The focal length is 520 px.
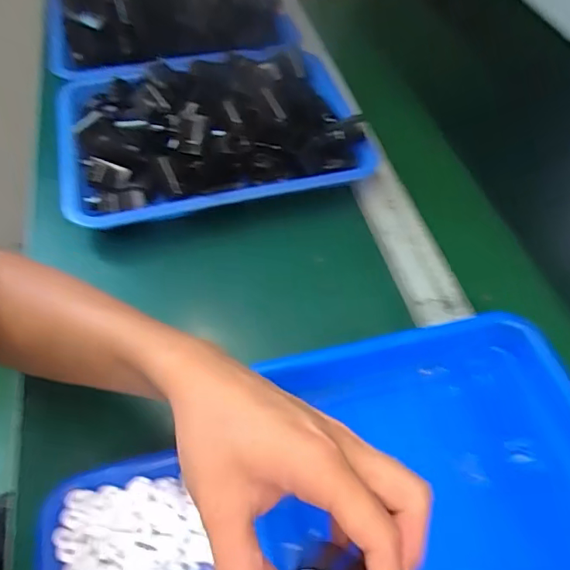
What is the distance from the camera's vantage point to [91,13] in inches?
27.56

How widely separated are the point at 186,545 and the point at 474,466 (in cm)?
20.5

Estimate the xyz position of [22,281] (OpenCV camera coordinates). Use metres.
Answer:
(-0.175, -0.002, 0.344)

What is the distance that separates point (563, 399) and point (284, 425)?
0.253 meters

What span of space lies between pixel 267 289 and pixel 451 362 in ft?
0.735

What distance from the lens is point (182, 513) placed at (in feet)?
1.157

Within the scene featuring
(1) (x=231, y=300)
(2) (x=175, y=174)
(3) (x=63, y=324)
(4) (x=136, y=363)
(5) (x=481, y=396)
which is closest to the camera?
(4) (x=136, y=363)

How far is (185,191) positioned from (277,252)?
113 millimetres

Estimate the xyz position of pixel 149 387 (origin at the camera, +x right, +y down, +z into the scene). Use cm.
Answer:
(-7.5, 5.7, 28.4)

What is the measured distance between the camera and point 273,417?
235mm

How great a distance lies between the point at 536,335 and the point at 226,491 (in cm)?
28.4

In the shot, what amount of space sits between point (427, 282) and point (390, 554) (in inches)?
12.52

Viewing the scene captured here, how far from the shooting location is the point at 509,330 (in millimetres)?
401

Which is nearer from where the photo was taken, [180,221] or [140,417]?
[140,417]

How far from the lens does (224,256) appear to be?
0.551 m

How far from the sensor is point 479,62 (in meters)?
1.325

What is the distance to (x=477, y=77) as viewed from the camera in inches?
54.21

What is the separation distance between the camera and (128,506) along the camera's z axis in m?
0.352

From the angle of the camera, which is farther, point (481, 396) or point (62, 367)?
point (481, 396)

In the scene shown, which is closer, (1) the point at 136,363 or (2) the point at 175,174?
(1) the point at 136,363

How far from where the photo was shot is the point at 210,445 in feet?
0.776

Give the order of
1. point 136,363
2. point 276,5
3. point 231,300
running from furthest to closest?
1. point 276,5
2. point 231,300
3. point 136,363

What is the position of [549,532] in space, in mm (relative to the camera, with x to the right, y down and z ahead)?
(170, 159, 332)
